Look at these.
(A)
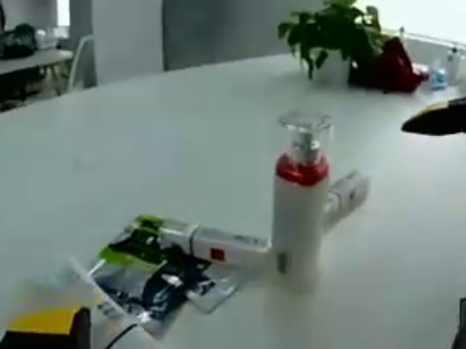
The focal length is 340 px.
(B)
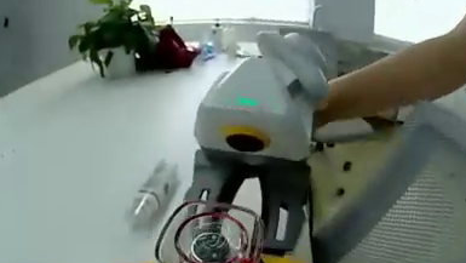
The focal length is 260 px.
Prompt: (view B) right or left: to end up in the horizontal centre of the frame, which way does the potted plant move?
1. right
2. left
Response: 1

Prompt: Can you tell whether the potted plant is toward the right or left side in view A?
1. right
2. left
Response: 1

